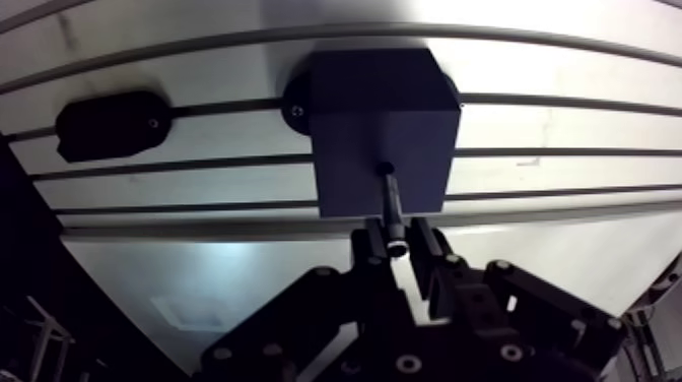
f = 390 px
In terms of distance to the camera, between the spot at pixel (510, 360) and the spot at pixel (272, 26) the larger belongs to the spot at pixel (272, 26).
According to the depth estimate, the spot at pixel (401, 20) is 213 millimetres from the camera.
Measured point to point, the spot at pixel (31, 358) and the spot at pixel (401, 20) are 3947 millimetres apart.
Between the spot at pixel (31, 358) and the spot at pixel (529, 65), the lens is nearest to the spot at pixel (529, 65).
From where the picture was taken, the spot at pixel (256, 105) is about 263 millimetres away.
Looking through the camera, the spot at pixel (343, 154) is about 198 millimetres away.
